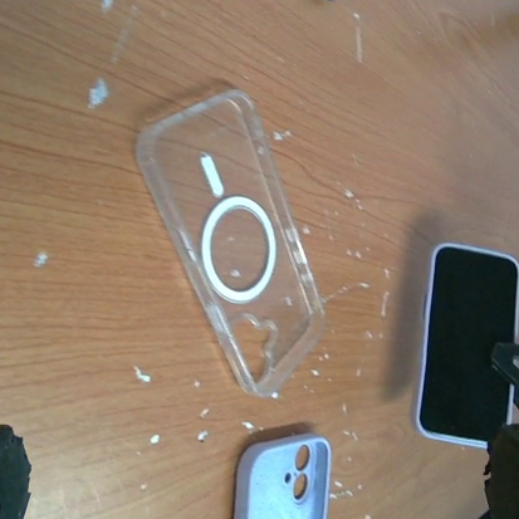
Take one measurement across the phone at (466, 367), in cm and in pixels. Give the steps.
Real span ≈ 15.0 cm
Edges: (460, 442), (478, 248)
Span in pixels = √((478 - 460)² + (442 - 248)²) = 195 px
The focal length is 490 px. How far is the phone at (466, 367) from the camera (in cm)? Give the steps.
Depth = focal length × real span / span in pixels = 490 × 15.0 / 195 = 37.7 cm
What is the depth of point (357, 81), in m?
0.343
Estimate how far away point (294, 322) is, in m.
0.298
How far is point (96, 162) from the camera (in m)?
0.199
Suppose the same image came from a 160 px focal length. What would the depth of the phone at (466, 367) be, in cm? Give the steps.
Depth = focal length × real span / span in pixels = 160 × 15.0 / 195 = 12.3 cm
